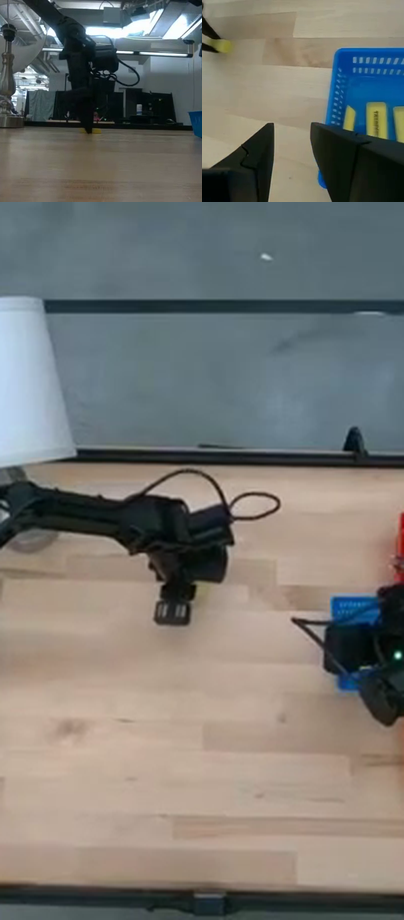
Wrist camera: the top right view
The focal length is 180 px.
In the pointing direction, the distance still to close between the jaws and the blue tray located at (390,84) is 12.4 cm.
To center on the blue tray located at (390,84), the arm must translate right.
